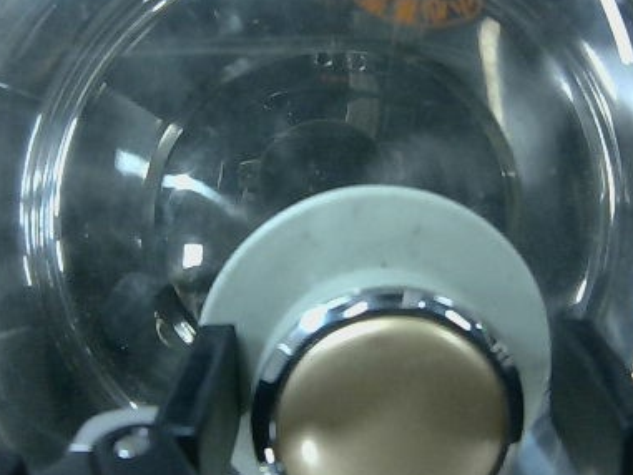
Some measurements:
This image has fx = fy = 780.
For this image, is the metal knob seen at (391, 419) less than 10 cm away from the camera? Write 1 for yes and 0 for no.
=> 0
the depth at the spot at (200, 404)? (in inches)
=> 4.8 in.
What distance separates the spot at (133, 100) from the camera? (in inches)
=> Its depth is about 7.5 in.
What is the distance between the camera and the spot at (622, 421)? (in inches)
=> I'd estimate 4.6 in.
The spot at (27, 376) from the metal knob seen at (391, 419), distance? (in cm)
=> Best guess: 10.9 cm.
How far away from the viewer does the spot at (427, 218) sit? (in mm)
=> About 144 mm.
